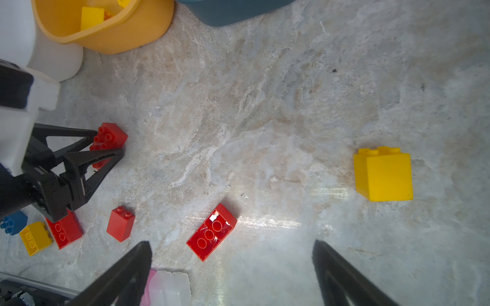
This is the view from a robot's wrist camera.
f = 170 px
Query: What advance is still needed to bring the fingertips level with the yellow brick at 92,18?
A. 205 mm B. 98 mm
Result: A. 205 mm
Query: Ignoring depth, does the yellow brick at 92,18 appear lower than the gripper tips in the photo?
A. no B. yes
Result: A. no
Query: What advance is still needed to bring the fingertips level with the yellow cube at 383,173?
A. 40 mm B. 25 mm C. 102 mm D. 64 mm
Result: D. 64 mm
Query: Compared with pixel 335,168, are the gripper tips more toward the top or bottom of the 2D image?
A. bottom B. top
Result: A. bottom
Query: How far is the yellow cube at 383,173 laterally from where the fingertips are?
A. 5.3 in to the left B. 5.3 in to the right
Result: B. 5.3 in to the right
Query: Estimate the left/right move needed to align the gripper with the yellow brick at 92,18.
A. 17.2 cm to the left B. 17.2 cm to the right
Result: A. 17.2 cm to the left
